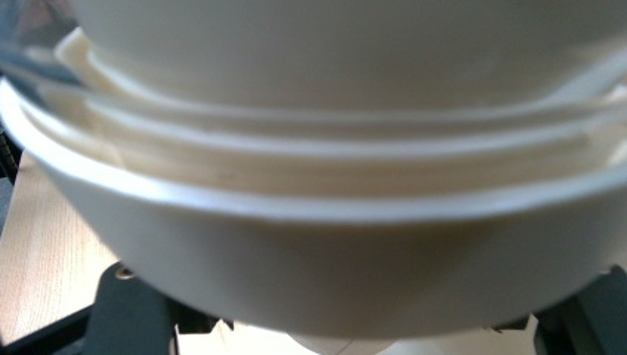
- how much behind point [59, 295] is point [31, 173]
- Roughly 10.9 centimeters farther from the camera.
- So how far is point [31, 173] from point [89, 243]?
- It comes to 14.5 centimeters.
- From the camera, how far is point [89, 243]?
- About 25.6 centimeters.
